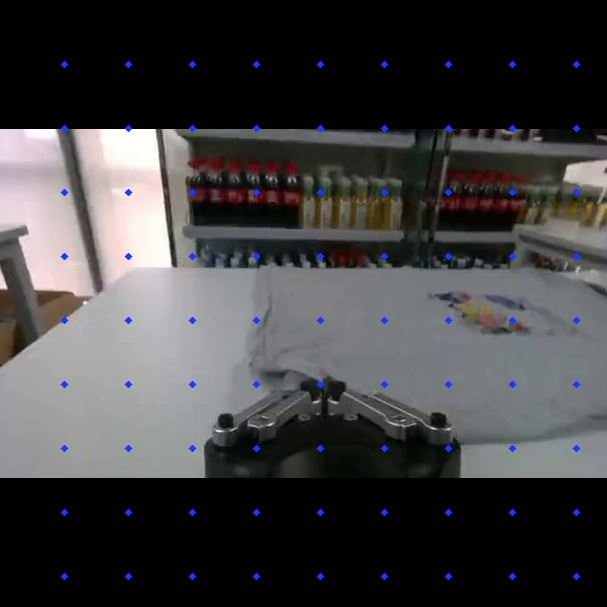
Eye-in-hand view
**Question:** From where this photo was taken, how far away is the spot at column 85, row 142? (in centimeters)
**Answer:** 163cm

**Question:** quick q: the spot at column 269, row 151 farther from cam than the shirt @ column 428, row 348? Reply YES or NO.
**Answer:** YES

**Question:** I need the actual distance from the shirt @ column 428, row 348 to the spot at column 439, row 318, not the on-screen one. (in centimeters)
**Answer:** 9cm

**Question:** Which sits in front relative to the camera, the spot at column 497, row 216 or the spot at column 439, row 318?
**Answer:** the spot at column 439, row 318

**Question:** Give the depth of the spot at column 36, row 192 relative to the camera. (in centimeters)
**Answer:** 170cm

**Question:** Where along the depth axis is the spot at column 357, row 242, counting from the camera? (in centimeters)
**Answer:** 153cm

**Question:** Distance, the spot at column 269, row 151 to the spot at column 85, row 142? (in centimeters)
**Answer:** 98cm

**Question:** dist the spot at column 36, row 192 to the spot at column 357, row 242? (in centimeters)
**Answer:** 171cm

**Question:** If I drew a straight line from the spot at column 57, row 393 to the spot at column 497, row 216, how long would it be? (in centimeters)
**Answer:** 161cm

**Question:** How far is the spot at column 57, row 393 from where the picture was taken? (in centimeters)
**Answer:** 25cm

